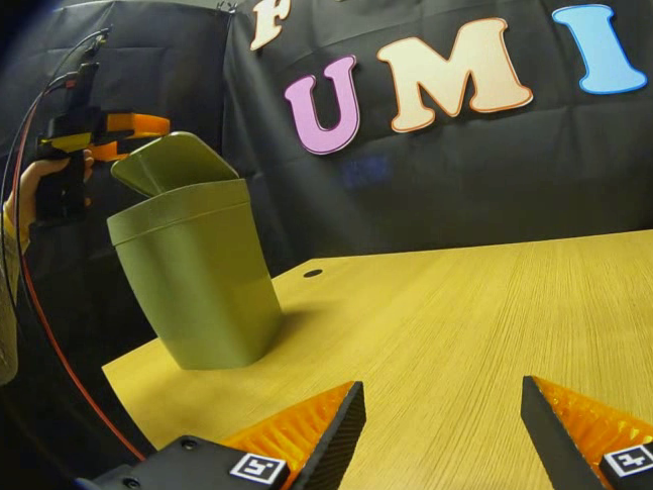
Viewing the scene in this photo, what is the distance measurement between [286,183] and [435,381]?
89.0 cm

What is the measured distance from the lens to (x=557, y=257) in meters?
0.480

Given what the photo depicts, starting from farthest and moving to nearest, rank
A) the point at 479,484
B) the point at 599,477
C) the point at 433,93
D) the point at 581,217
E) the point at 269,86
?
the point at 269,86
the point at 433,93
the point at 581,217
the point at 479,484
the point at 599,477

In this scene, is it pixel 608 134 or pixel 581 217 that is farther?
pixel 581 217

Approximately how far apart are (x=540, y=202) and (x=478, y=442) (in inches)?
23.25

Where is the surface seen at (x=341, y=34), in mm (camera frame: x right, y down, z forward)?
(-18, -685, 785)

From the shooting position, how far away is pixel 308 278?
33.66 inches

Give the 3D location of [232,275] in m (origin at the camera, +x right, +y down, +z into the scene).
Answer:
(-0.136, 0.045, 0.458)

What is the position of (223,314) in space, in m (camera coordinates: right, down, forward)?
(-0.149, 0.103, 0.438)

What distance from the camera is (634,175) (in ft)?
1.407

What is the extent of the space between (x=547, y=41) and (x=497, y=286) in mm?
602

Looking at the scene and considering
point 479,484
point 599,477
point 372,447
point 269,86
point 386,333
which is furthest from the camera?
point 269,86

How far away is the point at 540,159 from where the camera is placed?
555mm

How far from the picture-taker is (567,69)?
45.3cm

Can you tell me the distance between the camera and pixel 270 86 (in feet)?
3.285

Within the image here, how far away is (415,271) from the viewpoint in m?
0.650

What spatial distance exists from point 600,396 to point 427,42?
843 millimetres

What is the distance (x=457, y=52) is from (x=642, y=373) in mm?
774

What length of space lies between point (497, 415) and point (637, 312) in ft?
0.735

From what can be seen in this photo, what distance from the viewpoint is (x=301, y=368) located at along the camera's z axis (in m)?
0.400

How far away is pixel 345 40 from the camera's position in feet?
2.565

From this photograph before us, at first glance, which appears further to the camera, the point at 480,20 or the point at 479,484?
the point at 480,20

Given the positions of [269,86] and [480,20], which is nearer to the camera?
[480,20]
